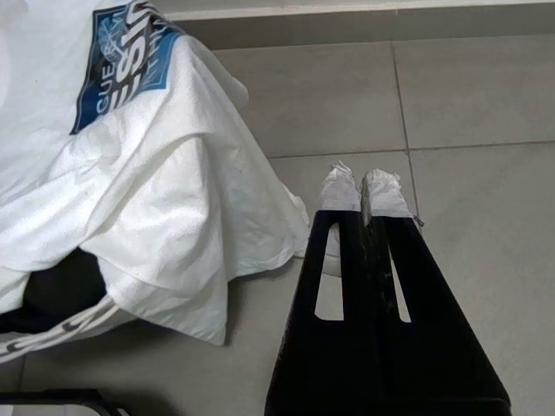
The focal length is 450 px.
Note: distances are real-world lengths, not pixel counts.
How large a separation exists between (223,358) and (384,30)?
60.8 cm

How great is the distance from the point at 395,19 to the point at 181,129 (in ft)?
1.93

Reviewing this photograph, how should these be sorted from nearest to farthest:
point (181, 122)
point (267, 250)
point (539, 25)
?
1. point (181, 122)
2. point (267, 250)
3. point (539, 25)

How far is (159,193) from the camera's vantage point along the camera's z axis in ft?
1.13

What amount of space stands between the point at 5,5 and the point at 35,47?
2.08 inches

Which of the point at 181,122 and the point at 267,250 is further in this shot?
the point at 267,250

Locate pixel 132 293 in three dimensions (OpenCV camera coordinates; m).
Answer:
(-0.107, 0.064, 0.350)

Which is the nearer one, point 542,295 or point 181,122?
point 181,122

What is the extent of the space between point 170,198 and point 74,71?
188mm

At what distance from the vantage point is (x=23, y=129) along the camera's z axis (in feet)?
1.39

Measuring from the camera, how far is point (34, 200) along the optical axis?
371 mm

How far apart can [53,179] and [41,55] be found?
149 millimetres

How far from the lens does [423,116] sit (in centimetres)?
75.1

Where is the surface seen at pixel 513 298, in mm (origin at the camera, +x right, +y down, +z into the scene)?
(346, 133, 629)

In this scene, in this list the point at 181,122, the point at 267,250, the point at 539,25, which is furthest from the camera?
the point at 539,25

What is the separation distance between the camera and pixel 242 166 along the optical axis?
0.39 meters

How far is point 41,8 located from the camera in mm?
456

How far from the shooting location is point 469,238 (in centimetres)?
66.7

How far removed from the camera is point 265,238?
51.5 centimetres

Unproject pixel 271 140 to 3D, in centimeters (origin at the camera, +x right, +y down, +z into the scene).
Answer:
(-0.7, -11.6, 76.7)

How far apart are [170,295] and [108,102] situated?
0.570 feet

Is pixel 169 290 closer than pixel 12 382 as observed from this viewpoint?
Yes

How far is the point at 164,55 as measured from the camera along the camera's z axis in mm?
340
